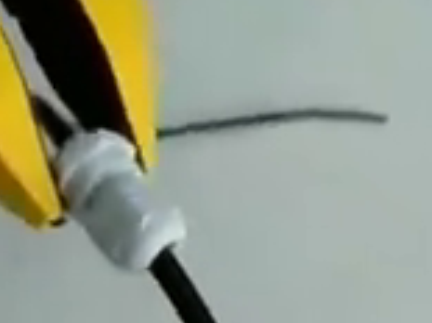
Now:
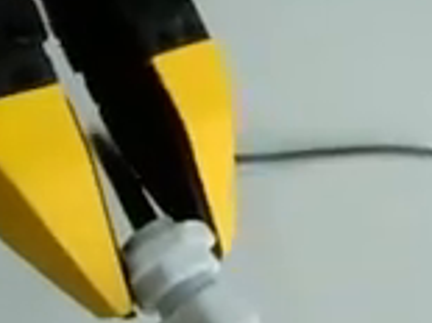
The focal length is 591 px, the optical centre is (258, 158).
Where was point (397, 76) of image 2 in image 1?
[340, 49]
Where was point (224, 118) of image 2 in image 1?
[142, 47]
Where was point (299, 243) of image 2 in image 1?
[245, 209]
